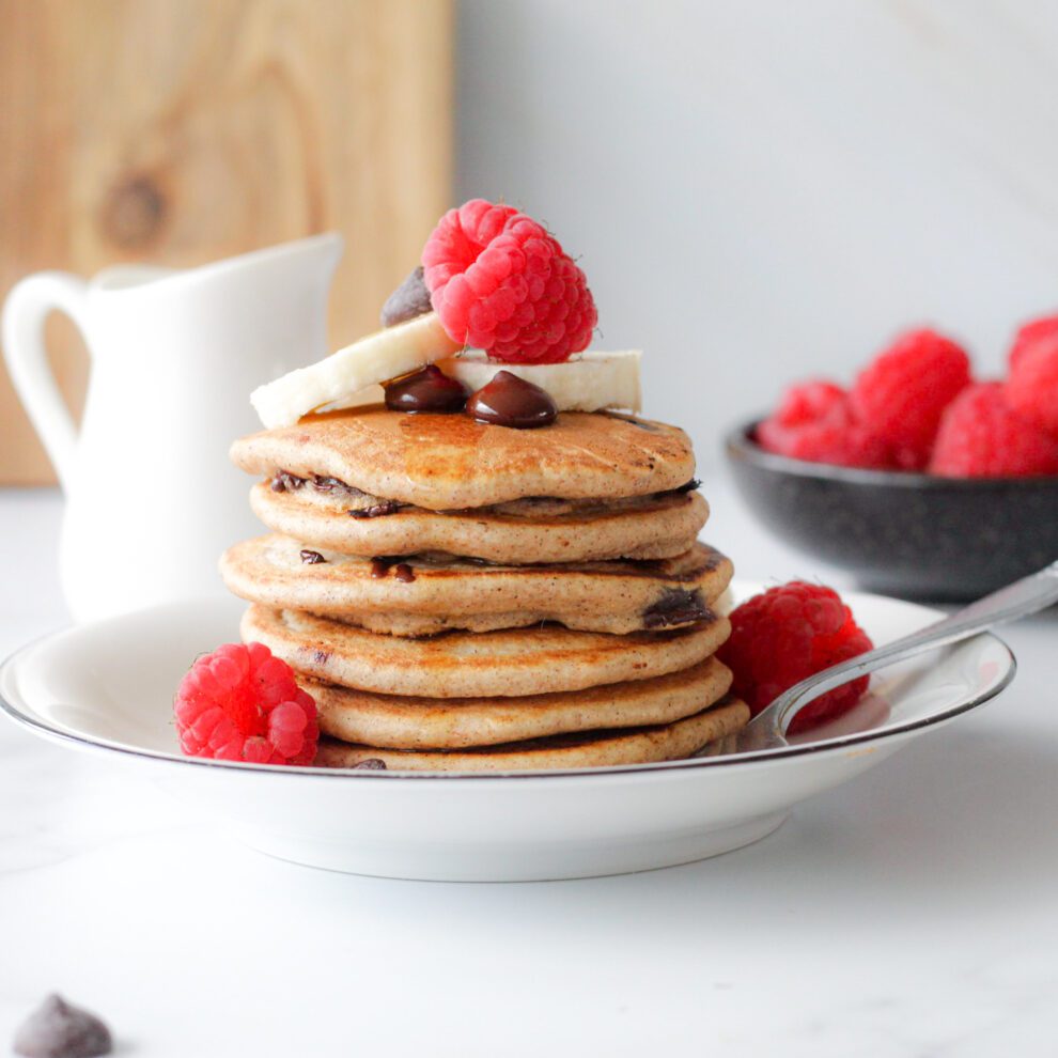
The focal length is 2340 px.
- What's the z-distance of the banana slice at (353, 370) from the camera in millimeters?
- 370mm
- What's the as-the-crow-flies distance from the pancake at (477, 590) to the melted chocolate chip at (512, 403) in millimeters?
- 32mm
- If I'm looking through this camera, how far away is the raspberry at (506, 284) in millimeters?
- 362mm
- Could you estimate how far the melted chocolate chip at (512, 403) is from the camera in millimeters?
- 359mm
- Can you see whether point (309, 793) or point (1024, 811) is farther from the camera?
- Point (1024, 811)
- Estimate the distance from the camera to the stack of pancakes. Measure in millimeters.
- 346mm
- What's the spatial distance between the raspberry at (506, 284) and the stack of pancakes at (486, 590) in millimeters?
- 50mm
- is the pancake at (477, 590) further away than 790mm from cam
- No
